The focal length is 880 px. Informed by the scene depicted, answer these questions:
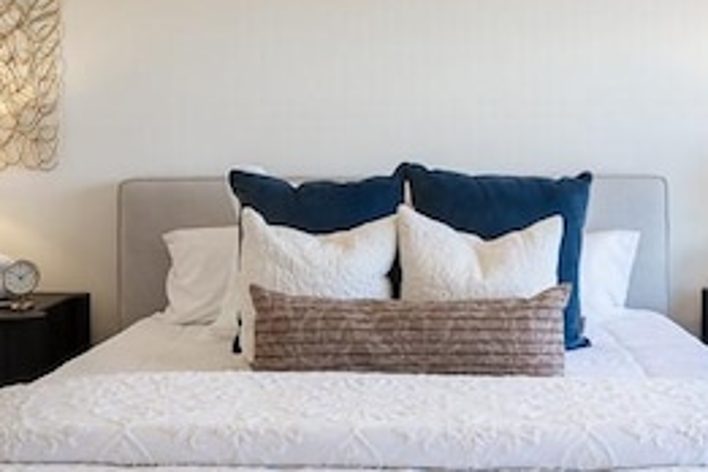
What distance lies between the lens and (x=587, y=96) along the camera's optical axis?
348 cm

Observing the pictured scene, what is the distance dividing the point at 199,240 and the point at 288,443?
66.9 inches

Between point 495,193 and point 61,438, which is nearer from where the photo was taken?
point 61,438

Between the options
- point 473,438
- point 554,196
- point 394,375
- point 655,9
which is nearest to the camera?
point 473,438

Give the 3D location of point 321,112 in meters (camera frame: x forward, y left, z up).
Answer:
(3.62, 0.12, 0.51)

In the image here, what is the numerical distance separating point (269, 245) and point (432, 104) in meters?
1.19

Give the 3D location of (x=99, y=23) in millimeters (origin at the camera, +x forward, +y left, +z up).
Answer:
(3696, 1019, 877)

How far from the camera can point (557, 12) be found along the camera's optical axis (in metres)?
3.46

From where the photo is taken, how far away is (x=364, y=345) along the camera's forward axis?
7.60ft

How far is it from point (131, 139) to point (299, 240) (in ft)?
4.36

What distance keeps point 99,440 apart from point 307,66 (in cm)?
210

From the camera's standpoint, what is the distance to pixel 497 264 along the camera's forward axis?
8.64 feet

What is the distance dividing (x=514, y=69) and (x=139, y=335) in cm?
173

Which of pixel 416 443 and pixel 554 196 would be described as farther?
pixel 554 196

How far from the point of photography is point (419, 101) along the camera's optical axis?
3565 millimetres

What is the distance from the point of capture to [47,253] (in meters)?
3.82

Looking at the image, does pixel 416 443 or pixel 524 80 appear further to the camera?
pixel 524 80

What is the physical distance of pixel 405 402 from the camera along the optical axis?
1938 mm

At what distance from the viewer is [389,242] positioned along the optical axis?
108 inches

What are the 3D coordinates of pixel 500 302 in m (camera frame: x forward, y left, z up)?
(2.35, -0.40, -0.18)

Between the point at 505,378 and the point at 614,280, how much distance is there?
3.89ft

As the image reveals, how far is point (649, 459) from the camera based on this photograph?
167 cm

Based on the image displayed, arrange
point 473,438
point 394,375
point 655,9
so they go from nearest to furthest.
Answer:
1. point 473,438
2. point 394,375
3. point 655,9
